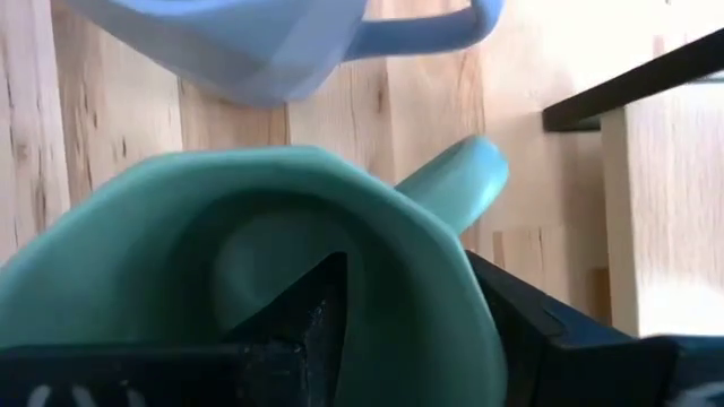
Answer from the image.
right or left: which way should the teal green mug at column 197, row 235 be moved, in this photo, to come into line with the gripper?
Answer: Right.
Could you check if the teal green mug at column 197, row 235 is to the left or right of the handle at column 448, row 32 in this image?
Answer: Left.
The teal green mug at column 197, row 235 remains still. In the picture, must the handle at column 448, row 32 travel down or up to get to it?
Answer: Down.
